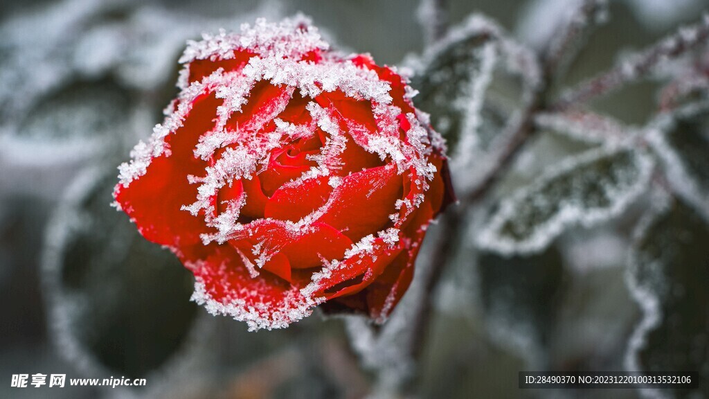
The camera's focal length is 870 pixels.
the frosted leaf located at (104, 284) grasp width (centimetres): 3.4
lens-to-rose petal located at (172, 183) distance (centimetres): 14.9
